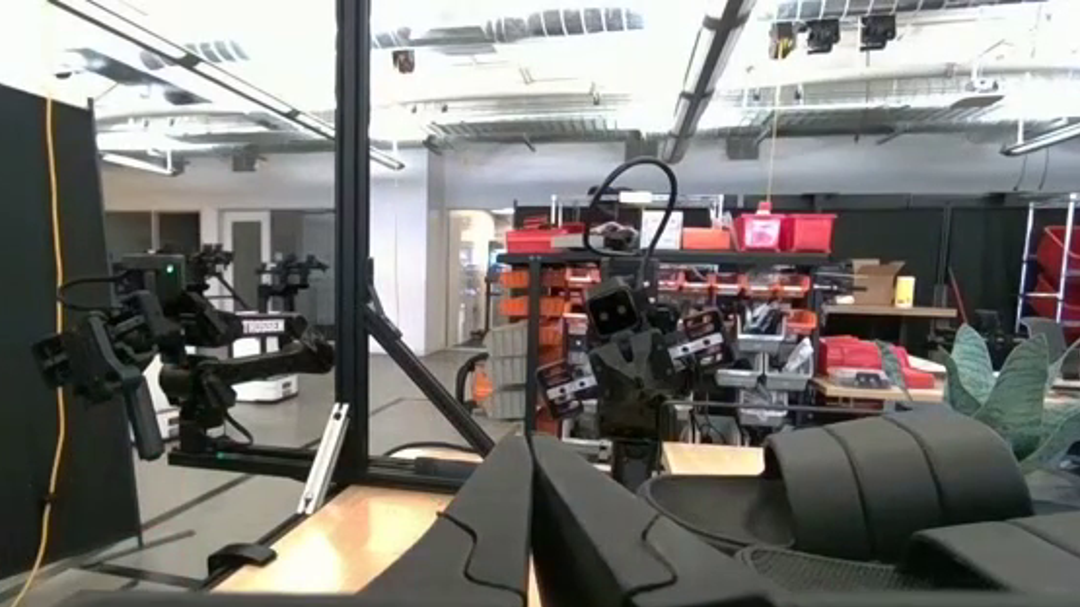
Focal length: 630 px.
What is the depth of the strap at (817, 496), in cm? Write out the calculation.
Actual size ≈ 2.6 cm
Opposite edges: (790, 505), (855, 486)
Size in pixels = √((855 − 790)² + (505 − 486)²) = 68 px
Distance from the camera = focal length × actual size / size in pixels = 630 × 2.6 / 68 = 24.1 cm
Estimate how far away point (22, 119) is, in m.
2.210
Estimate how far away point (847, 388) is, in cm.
206.1
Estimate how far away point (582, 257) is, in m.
2.408
